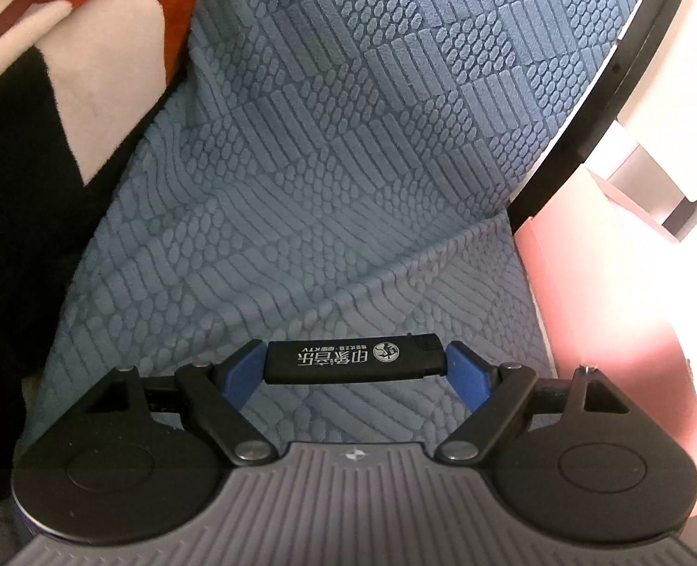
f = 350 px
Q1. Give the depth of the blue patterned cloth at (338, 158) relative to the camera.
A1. Roughly 30.3cm.

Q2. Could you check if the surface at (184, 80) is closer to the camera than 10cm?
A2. No.

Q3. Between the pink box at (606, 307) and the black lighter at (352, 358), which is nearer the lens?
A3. The black lighter.

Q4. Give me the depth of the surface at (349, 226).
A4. Roughly 28.3cm.

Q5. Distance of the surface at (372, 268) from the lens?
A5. Roughly 26.7cm.

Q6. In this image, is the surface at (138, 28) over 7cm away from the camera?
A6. Yes.

